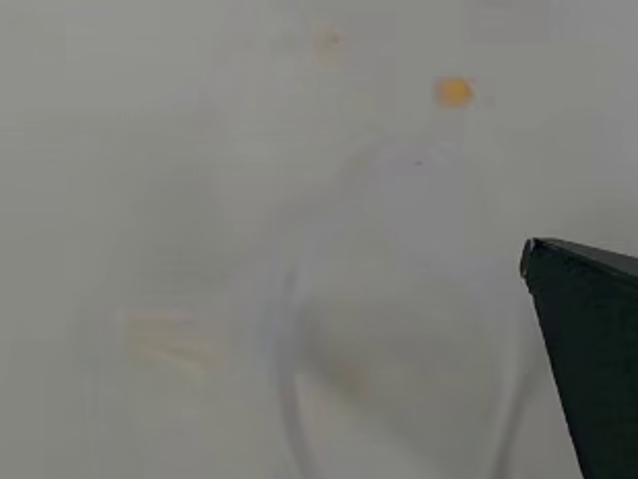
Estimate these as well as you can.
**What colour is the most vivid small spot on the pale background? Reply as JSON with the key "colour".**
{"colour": "orange"}

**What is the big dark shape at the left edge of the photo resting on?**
The big dark shape is at the right edge of the photo, not the left.

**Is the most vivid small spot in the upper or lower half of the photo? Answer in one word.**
Upper

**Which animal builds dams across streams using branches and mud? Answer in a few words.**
The beaver

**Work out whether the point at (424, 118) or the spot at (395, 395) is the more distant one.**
the point at (424, 118)

